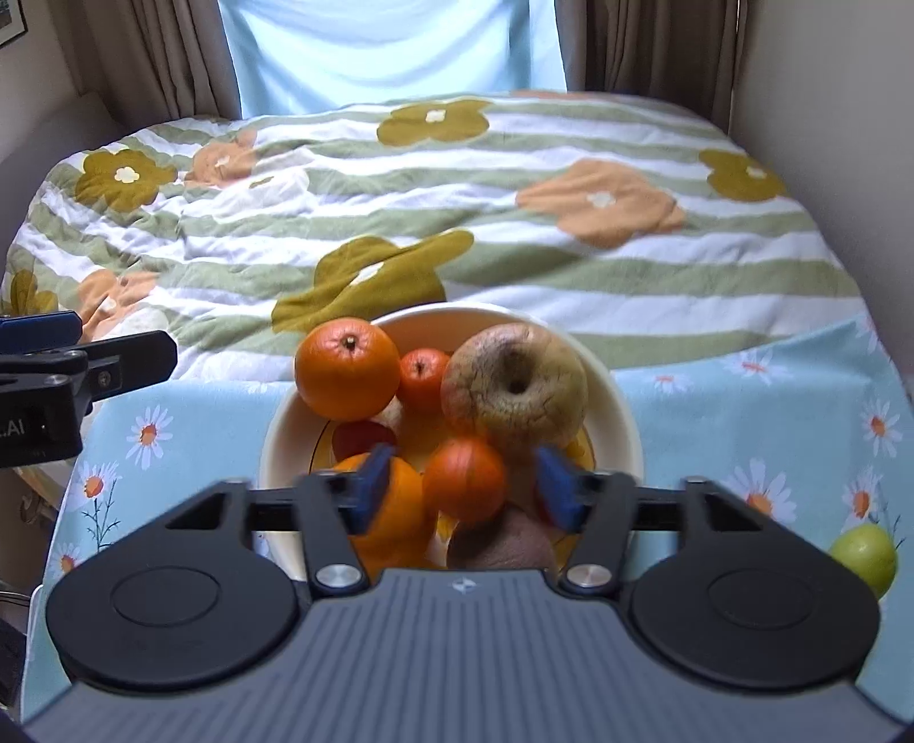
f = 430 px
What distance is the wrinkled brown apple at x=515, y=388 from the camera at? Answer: 19.7 centimetres
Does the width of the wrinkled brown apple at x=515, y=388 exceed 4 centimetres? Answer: yep
